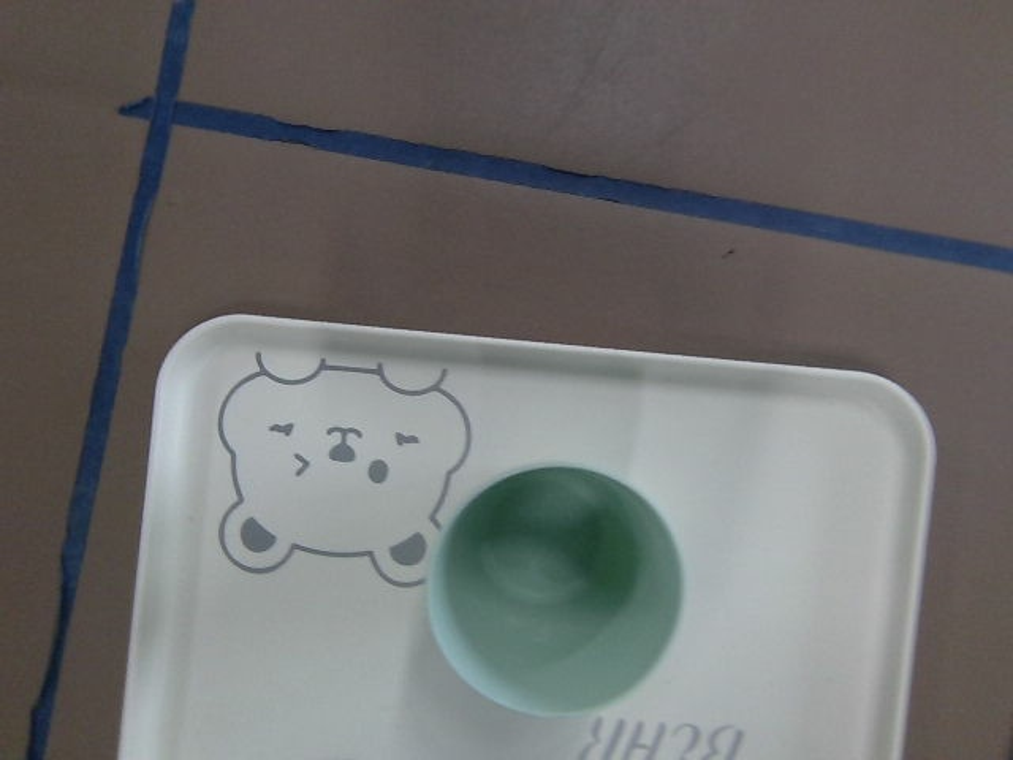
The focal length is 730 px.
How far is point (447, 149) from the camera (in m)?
0.301
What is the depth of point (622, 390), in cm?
29.9
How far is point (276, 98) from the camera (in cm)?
30.2
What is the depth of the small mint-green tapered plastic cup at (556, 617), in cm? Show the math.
Actual size ≈ 10.0 cm
Edge pixels: (556, 466), (556, 714)
Size in the image = 714 - 466 = 248 px
Distance from the camera = focal length * actual size / size in the image = 730 * 10.0 / 248 = 29.4 cm
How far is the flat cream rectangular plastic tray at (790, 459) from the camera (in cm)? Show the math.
Actual size ≈ 31.5 cm
Edge pixels: (141, 533), (918, 605)
Size in the image = sqrt((918 - 141)^2 + (605 - 533)^2) = 780 px
Distance from the camera = focal length * actual size / size in the image = 730 * 31.5 / 780 = 29.5 cm
